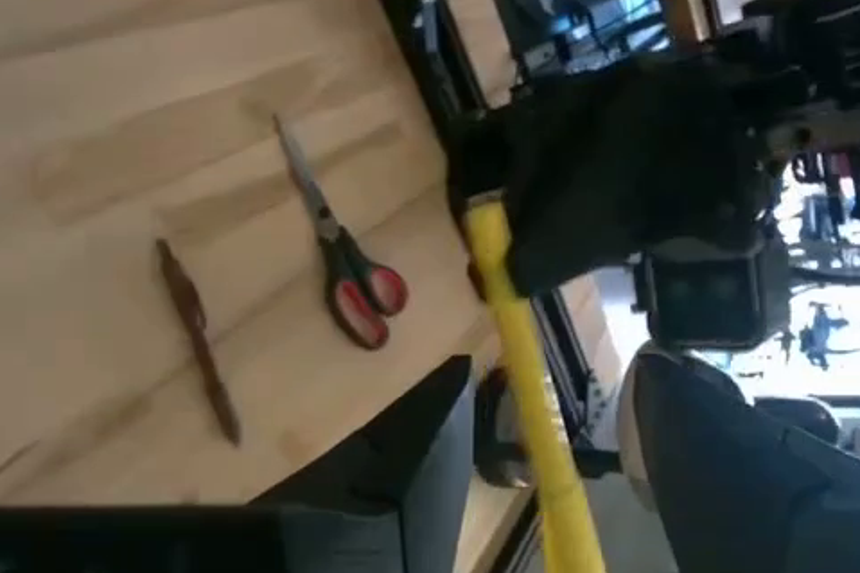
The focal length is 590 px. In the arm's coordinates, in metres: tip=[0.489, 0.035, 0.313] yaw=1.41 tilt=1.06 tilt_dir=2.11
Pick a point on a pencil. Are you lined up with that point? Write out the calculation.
Pencil: at (534, 435)
Going straight down, the gripper lands at: (23, 409)
Error right in the image: about 0.031 m
Error up in the image: about -0.009 m
Image right, in the arm's axes = (cos(yaw), sin(yaw)) = (cos(1.41), sin(1.41)) = (0.160, 0.987)
Image up, in the arm's axes = (-sin(yaw), cos(yaw)) = (-0.987, 0.160)
Move = error right * image right + error up * image up = 0.031 * (0.160, 0.987) + (-0.009) * (-0.987, 0.160) = (0.014, 0.029) m
Goal = tip + move = (0.489, 0.035) + (0.014, 0.029) = (0.503, 0.064) m
Length of the move = sqrt(0.014^2 + 0.029^2) = 0.032 m
Lined up (within 0.02 m)? 0.032 >= 0.02, so no
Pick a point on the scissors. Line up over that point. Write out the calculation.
Scissors: at (345, 263)
Going straight down, the gripper lands at: (23, 409)
Error right in the image: about 0.184 m
Error up in the image: about 0.119 m
Image right, in the arm's axes = (cos(yaw), sin(yaw)) = (cos(1.41), sin(1.41)) = (0.160, 0.987)
Image up, in the arm's axes = (-sin(yaw), cos(yaw)) = (-0.987, 0.160)
Move = error right * image right + error up * image up = 0.184 * (0.160, 0.987) + 0.119 * (-0.987, 0.160) = (-0.088, 0.201) m
Goal = tip + move = (0.489, 0.035) + (-0.088, 0.201) = (0.401, 0.236) m
Length of the move = sqrt((-0.088)^2 + 0.201^2) = 0.219 m
Lined up to begin with (within 0.02 m)? 0.219 >= 0.02, so no
